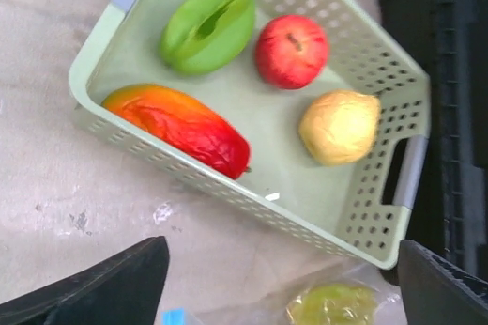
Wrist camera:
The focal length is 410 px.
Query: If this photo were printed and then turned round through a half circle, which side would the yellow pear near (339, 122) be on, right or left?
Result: left
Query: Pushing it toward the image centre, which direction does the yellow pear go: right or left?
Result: left
